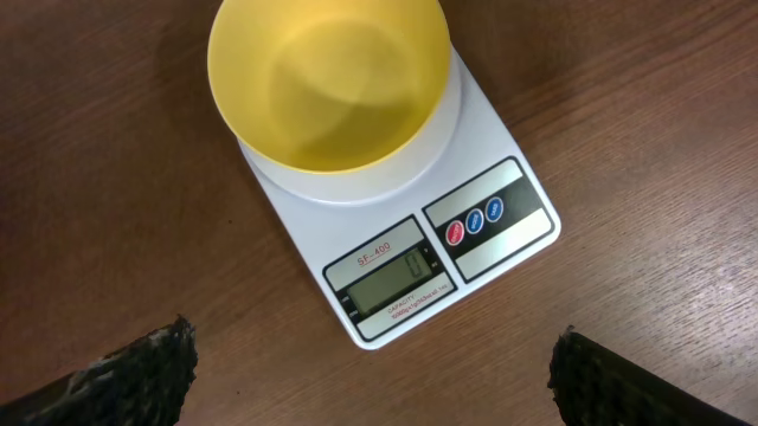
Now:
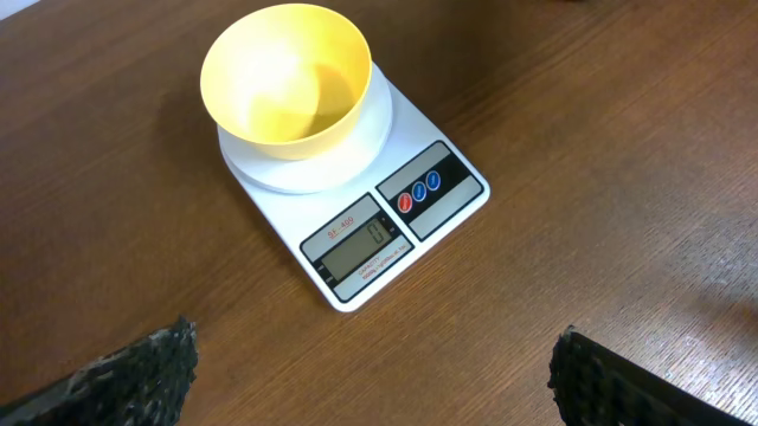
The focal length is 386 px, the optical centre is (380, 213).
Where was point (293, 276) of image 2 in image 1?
[311, 293]
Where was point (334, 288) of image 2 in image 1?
[358, 323]
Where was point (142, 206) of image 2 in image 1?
[139, 179]
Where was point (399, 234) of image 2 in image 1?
[442, 271]
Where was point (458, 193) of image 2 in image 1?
[522, 230]
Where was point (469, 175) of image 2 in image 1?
[540, 208]
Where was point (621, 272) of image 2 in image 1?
[690, 347]
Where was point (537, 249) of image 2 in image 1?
[599, 304]
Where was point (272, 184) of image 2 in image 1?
[296, 191]
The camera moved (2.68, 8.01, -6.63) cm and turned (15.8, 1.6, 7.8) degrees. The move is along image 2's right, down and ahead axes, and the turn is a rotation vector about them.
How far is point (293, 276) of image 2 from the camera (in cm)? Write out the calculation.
Match in image 1: (311, 293)
Lens distortion: small
Corrected for the turn = (311, 293) rotated by (-15.8, -1.6, -7.8) degrees = (312, 425)
Shift in y = 425 − 276 = 149 px
Pixels from centre = 425 − 213 = 212 px
Depth = (focal length × move down − pixels from centre × move ahead) ÷ shift = (386 × 8.01 − 212 × (-6.63)) ÷ 149 = (3091.86 − (-1405.56)) ÷ 149 = 4497.42 ÷ 149 = 30.2 cm
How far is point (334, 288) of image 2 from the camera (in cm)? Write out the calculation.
Match in image 1: (358, 323)
Lens distortion: small
Corrected for the turn = (358, 323) rotated by (-15.8, -1.6, -7.8) degrees = (369, 455)
Shift in y = 455 − 288 = 167 px
Pixels from centre = 455 − 213 = 242 px
Depth = (focal length × move down − pixels from centre × move ahead) ÷ shift = (386 × 8.01 − 242 × (-6.63)) ÷ 167 = (3091.86 − (-1604.46)) ÷ 167 = 4696.32 ÷ 167 = 28.1 cm
